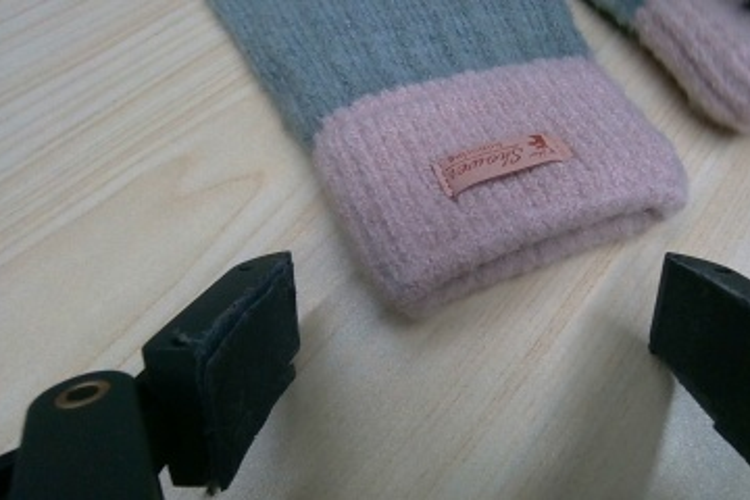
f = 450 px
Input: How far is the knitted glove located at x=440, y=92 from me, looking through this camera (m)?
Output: 0.121 m.
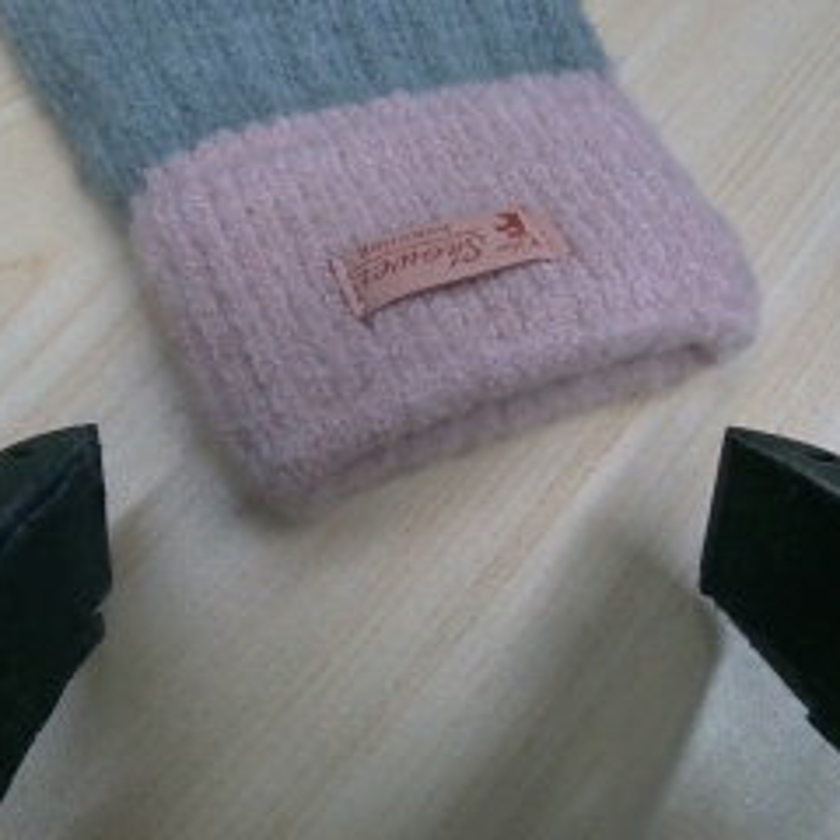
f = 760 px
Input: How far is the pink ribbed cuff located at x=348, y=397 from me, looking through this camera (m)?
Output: 0.097 m.
